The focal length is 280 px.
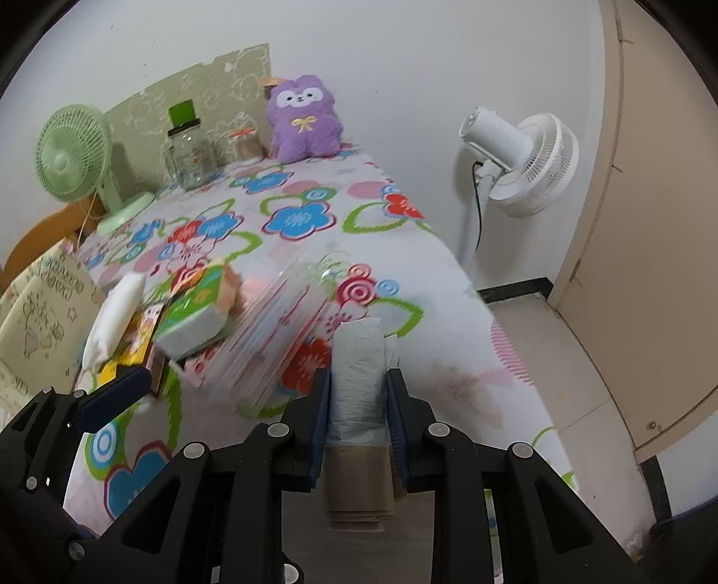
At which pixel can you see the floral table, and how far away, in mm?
(296, 220), 281 mm

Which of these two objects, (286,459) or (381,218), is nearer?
(286,459)

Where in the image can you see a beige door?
[650, 224]

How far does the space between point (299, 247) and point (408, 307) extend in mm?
117

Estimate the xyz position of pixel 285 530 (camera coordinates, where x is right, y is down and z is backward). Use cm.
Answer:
(-3.2, 10.1, -9.3)

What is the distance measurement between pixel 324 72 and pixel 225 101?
0.753ft

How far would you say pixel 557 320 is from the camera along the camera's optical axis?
3.348ft

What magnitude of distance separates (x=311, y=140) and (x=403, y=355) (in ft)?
1.46

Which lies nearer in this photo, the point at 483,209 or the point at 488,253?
the point at 483,209

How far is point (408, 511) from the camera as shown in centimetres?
9.7

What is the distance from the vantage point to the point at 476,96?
51.1 centimetres

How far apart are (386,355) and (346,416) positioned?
0.111ft

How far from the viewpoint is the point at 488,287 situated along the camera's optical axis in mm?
1063

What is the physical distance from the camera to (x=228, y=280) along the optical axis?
0.17 meters

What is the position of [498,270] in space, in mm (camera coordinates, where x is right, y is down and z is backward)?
(569, -152, -1003)

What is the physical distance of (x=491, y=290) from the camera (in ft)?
3.53

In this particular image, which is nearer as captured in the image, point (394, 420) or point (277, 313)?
point (394, 420)

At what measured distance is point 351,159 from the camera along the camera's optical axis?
43.2 centimetres

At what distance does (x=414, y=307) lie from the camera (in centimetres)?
18.1

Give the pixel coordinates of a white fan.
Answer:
[516, 166]
